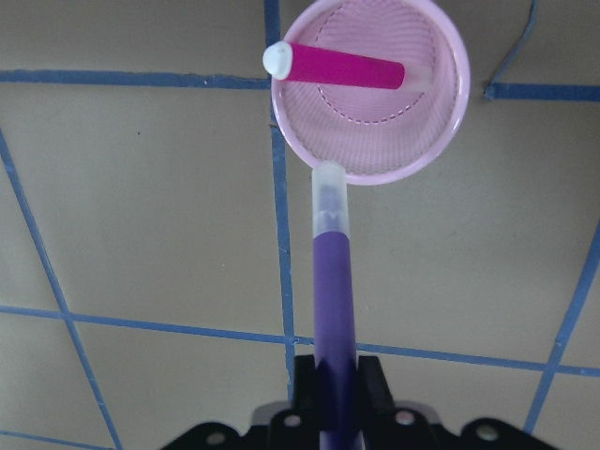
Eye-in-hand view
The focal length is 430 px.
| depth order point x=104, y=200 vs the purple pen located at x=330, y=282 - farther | point x=104, y=200 |
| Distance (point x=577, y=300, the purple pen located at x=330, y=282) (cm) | 26.3 |
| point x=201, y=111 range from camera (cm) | 30.5 |
